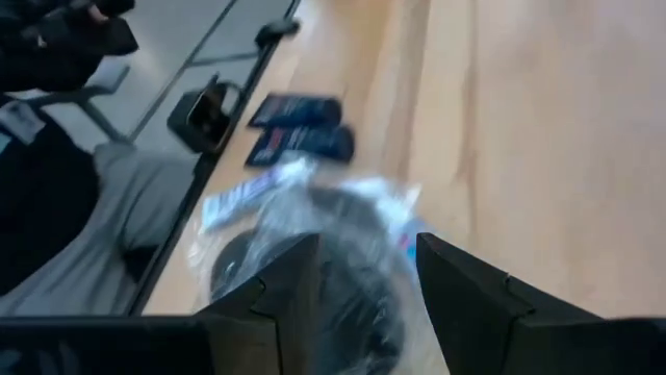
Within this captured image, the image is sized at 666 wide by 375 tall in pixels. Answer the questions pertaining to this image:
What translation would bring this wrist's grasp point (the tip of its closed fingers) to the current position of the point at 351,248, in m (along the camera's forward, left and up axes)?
(0.101, 0.000, -0.018)

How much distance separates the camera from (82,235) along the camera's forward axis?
622 millimetres

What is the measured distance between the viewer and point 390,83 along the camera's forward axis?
31.4cm

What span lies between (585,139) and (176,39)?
3.017 meters

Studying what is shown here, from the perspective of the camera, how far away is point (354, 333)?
18.7cm

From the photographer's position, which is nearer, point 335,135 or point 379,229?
point 379,229

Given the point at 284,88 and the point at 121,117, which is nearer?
the point at 284,88

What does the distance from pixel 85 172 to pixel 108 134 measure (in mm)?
180

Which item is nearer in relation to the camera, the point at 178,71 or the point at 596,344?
the point at 596,344

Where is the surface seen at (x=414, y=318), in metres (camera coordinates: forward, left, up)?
(0.192, -0.046, -0.074)

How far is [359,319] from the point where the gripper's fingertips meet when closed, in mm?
99

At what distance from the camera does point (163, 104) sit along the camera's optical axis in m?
2.076

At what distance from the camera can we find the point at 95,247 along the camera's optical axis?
62.2 cm

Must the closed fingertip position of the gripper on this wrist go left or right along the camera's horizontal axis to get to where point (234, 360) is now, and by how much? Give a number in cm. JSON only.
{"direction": "left", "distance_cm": 2.2}

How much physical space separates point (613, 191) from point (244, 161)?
27.8 centimetres

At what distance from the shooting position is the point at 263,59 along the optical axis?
0.413 meters

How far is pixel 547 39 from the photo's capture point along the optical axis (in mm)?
283

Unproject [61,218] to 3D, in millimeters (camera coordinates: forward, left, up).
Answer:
(615, 503, -53)

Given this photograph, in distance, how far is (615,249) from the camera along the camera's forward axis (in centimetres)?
18.0

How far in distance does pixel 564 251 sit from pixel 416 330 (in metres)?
0.094

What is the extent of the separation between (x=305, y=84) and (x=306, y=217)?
181 millimetres

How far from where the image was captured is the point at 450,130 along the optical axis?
0.261 meters

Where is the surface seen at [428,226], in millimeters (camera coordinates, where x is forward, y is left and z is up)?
(221, -62, -24)

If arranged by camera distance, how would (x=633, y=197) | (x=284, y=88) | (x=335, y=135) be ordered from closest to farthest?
(x=633, y=197)
(x=335, y=135)
(x=284, y=88)

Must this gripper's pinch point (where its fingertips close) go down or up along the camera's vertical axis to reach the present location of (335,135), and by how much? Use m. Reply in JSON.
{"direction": "up", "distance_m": 0.060}

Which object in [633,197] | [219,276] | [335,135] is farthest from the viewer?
[335,135]

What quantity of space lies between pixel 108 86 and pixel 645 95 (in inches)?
32.18
